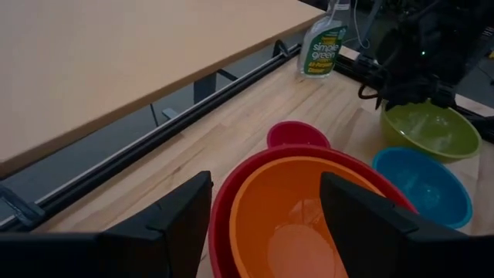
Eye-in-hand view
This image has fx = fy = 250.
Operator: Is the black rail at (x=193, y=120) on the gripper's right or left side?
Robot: Left
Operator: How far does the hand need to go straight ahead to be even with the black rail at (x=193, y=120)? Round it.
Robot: 41 cm
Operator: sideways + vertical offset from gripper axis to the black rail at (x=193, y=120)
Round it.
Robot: Left 13 cm, down 8 cm
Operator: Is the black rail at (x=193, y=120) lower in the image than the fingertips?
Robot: No
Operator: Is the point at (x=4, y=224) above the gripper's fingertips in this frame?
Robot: No
